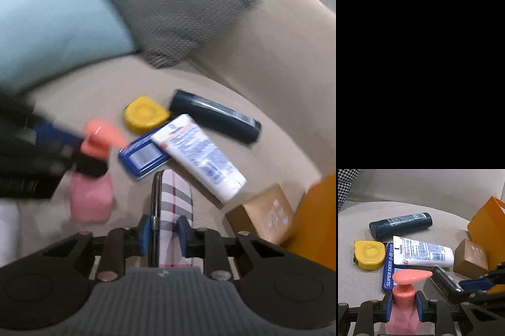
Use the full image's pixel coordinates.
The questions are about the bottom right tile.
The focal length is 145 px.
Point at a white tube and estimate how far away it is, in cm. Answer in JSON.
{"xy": [422, 252], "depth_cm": 24.0}
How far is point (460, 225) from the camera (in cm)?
36.6
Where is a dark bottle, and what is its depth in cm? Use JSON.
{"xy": [401, 224], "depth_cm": 26.3}
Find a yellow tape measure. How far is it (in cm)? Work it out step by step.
Position in the image: (369, 255)
Edges: (354, 255), (385, 255)
Span in pixels = 385 − 354 = 31 px
Real span ≈ 5.0 cm
Distance = focal length × real span / span in pixels = 145 × 5.0 / 31 = 23.4 cm
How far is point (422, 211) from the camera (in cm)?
35.9
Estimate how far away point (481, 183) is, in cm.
36.6
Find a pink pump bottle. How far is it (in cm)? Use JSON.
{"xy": [411, 277], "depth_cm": 13.0}
